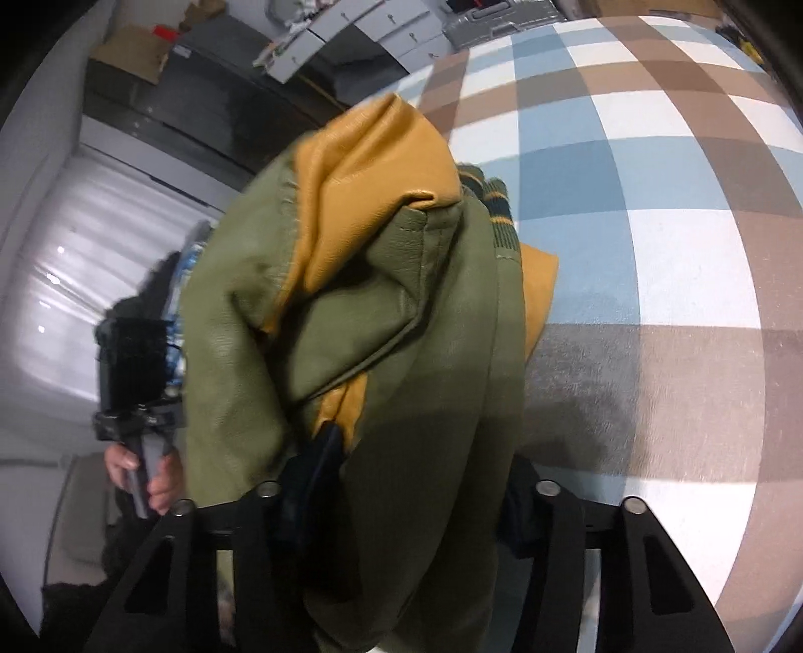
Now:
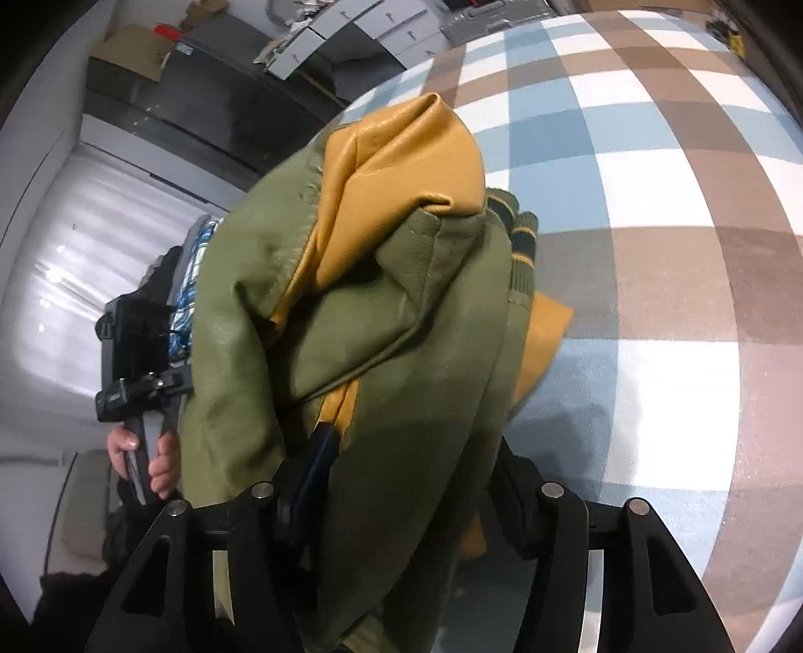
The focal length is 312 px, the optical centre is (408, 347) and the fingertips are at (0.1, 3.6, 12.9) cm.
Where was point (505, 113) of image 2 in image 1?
[514, 124]
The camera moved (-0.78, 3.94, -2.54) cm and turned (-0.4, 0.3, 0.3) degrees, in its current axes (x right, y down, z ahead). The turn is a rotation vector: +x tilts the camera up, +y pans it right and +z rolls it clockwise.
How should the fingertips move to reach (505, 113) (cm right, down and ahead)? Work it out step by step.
Match in image 1: (514, 124)
Lens distortion: too large to triangulate
Depth ≈ 18.4 cm
Right of the camera ≈ 7.5 cm
Down from the camera ≈ -18.3 cm
From the fingertips = (right, down, depth) − fingertips = (7.5, -18.3, 18.4) − (0.1, 3.6, 12.9) = (7.4, -21.9, 5.5) cm
Between the fingers? no
